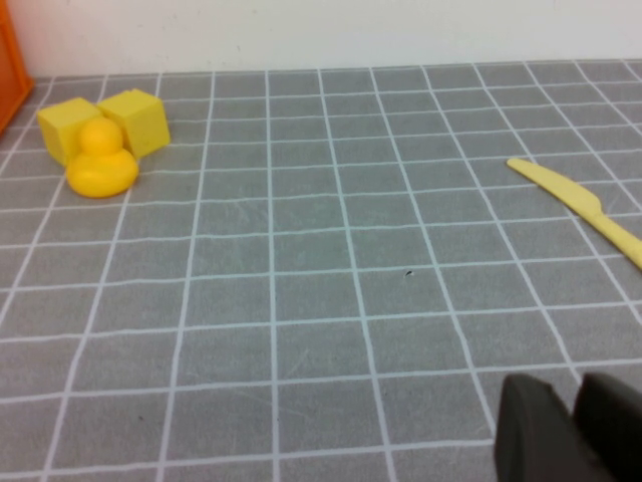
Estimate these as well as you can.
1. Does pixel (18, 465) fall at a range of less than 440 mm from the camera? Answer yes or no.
Yes
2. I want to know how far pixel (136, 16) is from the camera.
Approx. 557 mm
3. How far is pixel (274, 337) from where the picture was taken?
Approx. 332 mm
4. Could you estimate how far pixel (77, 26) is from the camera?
Approx. 556 mm
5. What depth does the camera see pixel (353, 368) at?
Approx. 318 mm
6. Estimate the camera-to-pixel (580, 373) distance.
Approx. 319 mm
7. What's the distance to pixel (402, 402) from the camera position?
Approx. 302 mm
